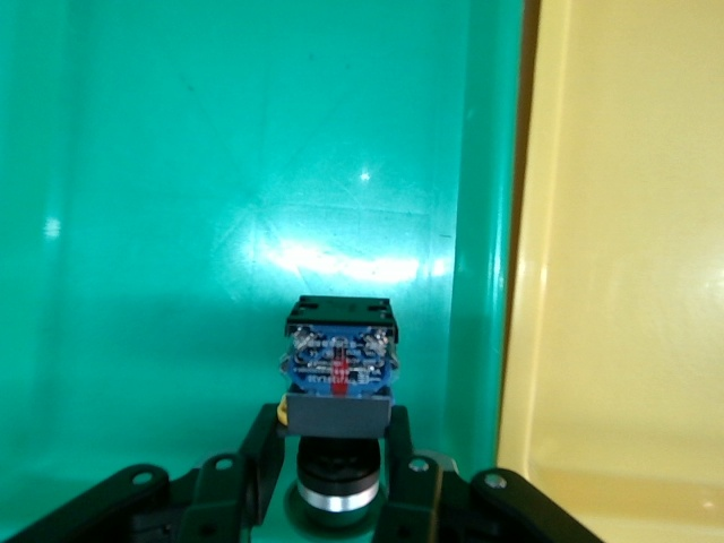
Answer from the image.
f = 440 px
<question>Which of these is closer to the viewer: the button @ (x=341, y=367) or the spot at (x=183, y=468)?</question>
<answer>Closer: the button @ (x=341, y=367)</answer>
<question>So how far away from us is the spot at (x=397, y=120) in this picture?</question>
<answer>That's 23.5 centimeters.</answer>
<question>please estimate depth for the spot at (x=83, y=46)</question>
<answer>The camera is 22.9 centimeters from the spot at (x=83, y=46).</answer>
